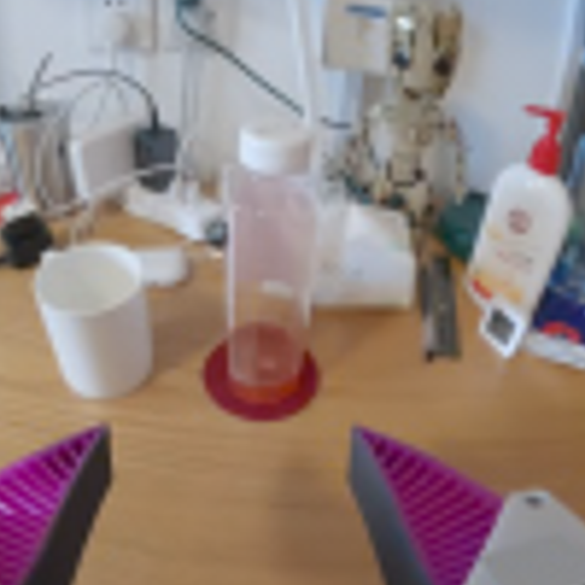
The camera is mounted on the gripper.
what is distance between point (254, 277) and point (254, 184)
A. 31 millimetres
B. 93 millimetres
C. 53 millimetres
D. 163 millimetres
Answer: C
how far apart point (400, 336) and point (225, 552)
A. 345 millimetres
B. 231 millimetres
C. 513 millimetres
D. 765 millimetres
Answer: B
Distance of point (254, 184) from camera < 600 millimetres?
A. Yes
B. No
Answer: A
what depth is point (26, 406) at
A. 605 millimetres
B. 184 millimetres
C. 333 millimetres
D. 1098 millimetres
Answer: C
